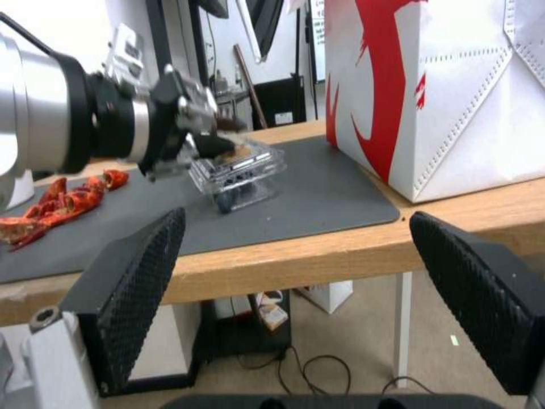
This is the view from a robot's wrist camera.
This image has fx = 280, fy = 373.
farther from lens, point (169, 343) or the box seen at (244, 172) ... Point (169, 343)
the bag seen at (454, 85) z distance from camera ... 23 cm
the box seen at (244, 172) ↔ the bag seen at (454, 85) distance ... 21 cm
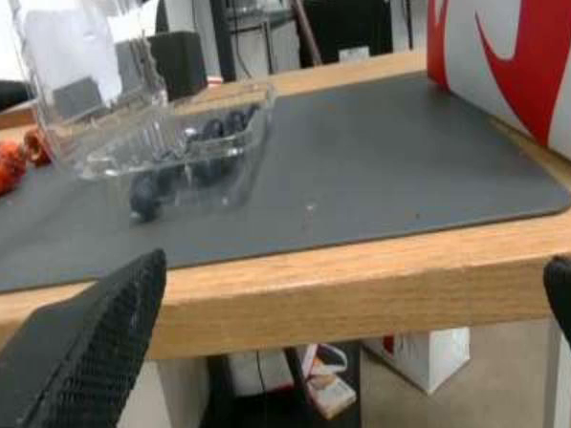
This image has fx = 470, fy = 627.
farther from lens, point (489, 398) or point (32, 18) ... Point (489, 398)
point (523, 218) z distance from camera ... 20 cm
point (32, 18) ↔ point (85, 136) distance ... 5 cm
